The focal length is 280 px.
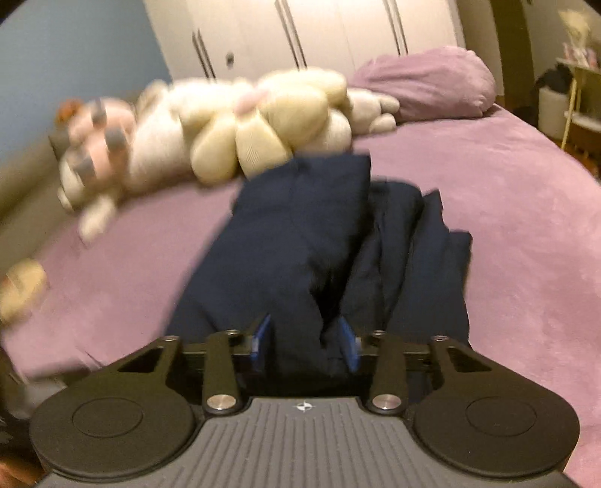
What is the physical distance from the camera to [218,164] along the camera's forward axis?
730 millimetres

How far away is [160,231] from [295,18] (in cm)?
221.9

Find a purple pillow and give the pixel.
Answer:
(425, 83)

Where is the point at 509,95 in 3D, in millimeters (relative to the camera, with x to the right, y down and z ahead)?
(2357, -1849, 2165)

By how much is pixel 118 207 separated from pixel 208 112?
64.1 cm

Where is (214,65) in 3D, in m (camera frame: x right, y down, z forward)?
(-0.828, -1.762, 2.057)

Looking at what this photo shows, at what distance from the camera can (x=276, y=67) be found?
202.7 cm

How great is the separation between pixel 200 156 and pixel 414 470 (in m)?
0.830

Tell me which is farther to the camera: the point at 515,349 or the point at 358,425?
the point at 515,349

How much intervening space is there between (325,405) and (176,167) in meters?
0.973

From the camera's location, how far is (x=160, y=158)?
84.8cm

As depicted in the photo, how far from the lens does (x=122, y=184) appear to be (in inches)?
37.90

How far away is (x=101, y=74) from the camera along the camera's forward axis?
1.460 m

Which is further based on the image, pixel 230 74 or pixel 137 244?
pixel 230 74

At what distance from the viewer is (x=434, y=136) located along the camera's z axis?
2.109 feet

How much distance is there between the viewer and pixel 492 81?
68.3cm

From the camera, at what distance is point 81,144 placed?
0.849m

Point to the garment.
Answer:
(301, 244)

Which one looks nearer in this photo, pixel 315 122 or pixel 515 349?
pixel 515 349
